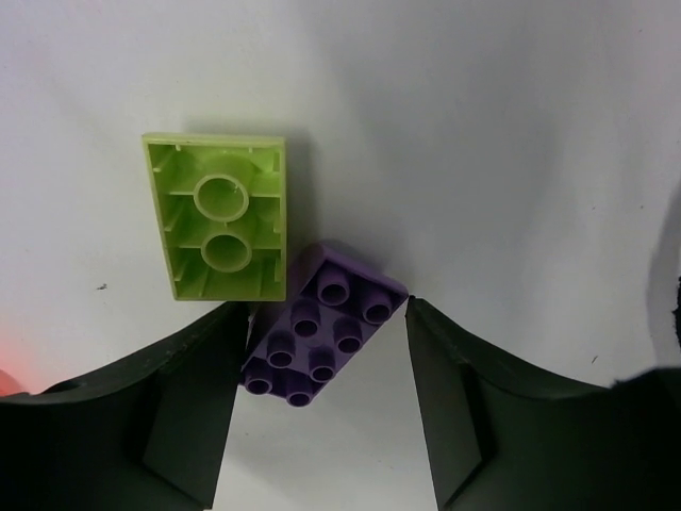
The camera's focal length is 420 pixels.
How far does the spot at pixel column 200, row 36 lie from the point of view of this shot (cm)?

That's 9.8 cm.

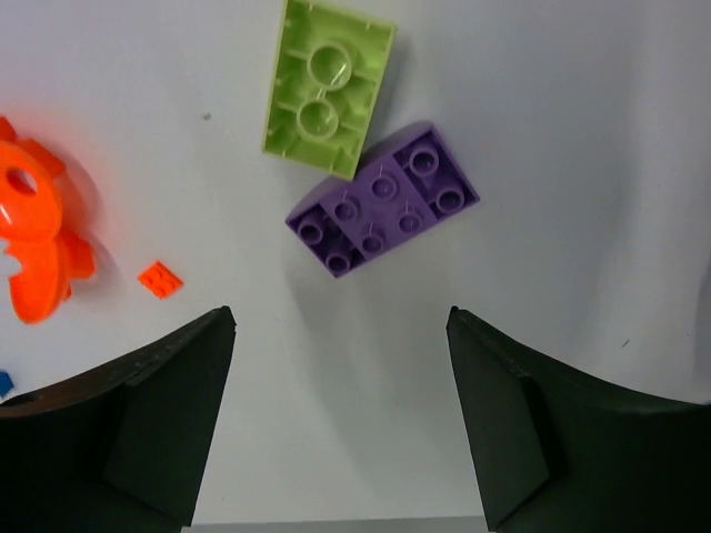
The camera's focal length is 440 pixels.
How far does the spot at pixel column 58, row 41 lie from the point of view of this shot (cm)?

That's 14.9 cm.

